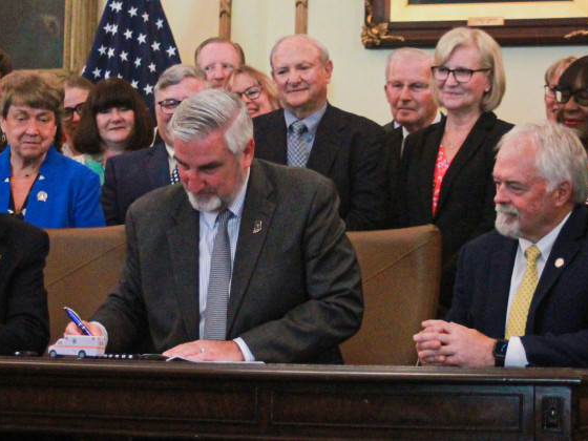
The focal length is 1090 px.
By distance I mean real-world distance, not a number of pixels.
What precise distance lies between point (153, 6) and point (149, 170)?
3.05m

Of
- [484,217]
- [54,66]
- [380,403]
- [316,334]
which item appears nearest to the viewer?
[380,403]

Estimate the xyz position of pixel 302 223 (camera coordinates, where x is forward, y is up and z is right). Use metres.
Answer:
(3.65, -0.01, 0.03)

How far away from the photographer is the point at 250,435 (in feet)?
8.39

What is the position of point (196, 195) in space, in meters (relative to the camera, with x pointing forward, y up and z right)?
(3.66, 0.08, -0.33)

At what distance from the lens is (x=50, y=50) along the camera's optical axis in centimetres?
801

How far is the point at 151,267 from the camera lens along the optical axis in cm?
373

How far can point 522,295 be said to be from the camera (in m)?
3.56

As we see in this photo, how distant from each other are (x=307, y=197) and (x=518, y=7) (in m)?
3.85

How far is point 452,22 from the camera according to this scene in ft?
23.3

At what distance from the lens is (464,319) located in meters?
3.73

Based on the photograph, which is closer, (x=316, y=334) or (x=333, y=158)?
(x=316, y=334)

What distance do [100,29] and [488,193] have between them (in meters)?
4.02

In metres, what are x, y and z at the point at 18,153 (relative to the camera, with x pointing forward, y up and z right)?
(4.96, 0.31, -1.27)

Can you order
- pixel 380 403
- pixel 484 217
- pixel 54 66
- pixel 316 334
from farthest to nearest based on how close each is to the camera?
pixel 54 66
pixel 484 217
pixel 316 334
pixel 380 403

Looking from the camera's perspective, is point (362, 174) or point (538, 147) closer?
point (538, 147)

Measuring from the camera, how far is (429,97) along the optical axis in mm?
5683

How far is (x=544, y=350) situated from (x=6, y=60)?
4380 mm

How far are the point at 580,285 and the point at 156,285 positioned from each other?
139 centimetres

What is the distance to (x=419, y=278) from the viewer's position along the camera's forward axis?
13.3 ft

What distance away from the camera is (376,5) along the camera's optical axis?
7.26 metres

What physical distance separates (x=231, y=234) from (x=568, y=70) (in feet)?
5.36
